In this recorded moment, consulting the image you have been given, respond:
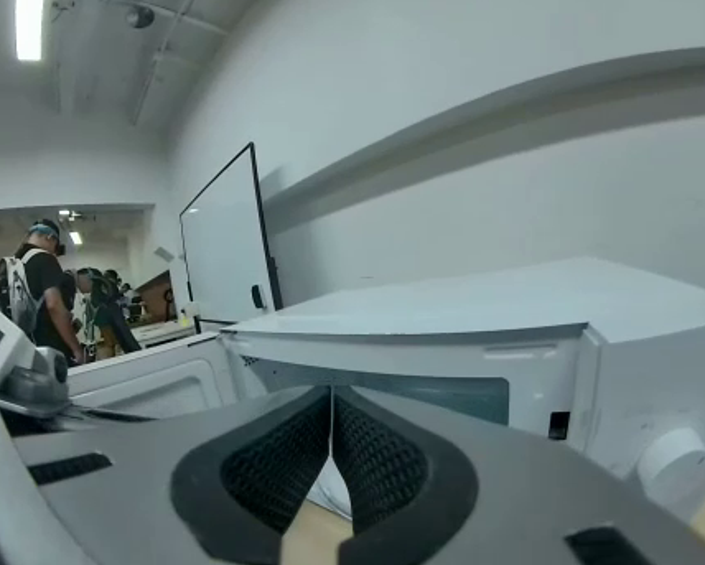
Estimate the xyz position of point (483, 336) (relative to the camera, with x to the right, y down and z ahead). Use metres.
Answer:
(0.077, 0.033, 0.137)

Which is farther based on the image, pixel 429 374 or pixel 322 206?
pixel 322 206

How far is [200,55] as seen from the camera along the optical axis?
4.595 ft

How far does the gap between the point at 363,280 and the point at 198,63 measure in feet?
7.744

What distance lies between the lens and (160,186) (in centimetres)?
223.0

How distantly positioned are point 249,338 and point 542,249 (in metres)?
0.834

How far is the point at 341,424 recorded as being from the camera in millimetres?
97

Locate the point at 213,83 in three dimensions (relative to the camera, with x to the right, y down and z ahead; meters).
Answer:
(-1.079, -1.554, 1.444)

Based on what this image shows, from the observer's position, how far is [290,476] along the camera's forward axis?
7.9 centimetres

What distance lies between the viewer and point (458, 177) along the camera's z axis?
790 millimetres

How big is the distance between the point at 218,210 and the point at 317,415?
1.470 m

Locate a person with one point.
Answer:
(37, 289)

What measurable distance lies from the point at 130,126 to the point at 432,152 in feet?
10.628

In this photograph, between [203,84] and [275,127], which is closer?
[275,127]

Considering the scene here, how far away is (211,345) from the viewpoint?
0.264 m

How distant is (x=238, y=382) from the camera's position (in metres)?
0.281

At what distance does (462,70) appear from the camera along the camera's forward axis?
0.578 meters

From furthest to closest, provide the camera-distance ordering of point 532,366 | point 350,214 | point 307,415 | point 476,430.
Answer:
point 350,214 > point 532,366 > point 307,415 > point 476,430
